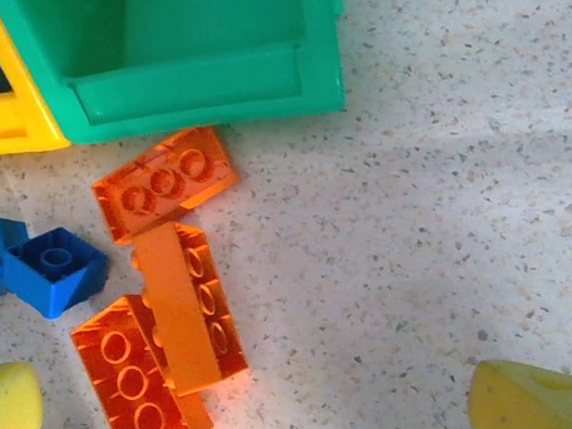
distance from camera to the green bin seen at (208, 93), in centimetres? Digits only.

18.7

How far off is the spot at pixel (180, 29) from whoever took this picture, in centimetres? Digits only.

23.4

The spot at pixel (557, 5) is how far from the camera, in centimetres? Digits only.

19.9

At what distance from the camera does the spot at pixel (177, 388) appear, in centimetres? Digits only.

17.8

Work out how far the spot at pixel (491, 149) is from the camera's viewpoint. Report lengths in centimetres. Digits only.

19.7

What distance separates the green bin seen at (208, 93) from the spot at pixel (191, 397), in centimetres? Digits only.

12.0

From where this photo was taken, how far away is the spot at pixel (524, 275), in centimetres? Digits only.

18.7

